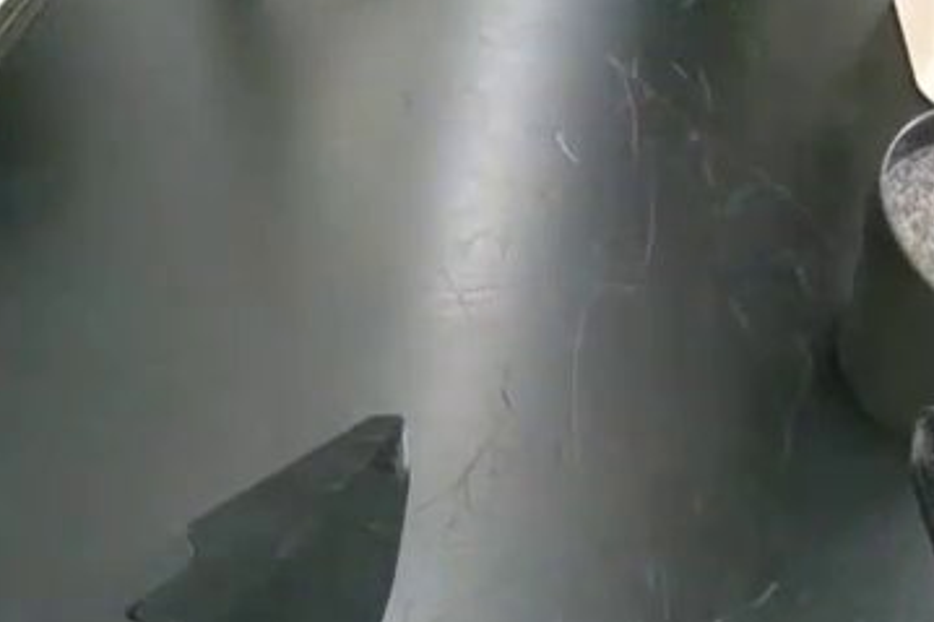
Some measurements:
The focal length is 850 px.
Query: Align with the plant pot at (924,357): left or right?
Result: Confirmed: right.
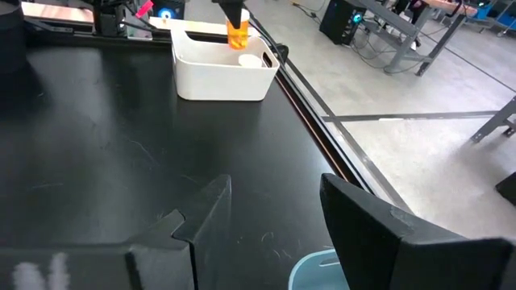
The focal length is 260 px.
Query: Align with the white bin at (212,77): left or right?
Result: Confirmed: left.
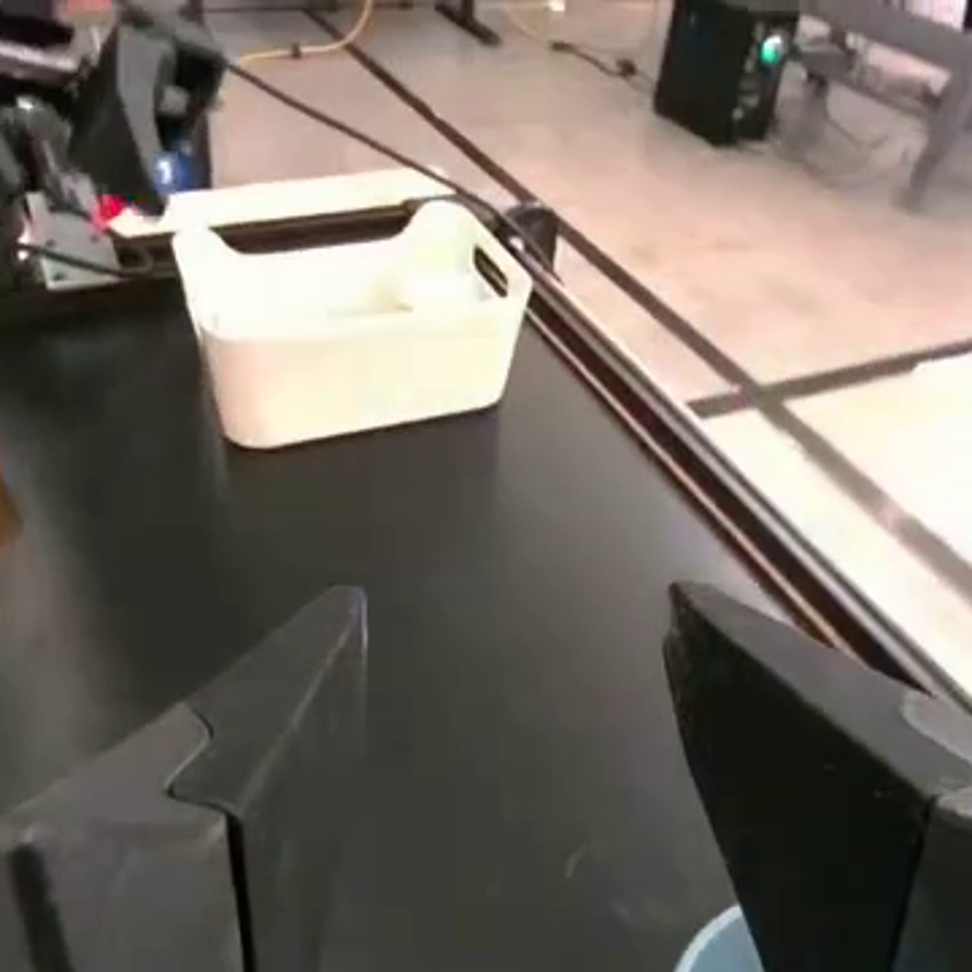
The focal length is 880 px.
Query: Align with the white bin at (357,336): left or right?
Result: Confirmed: left.
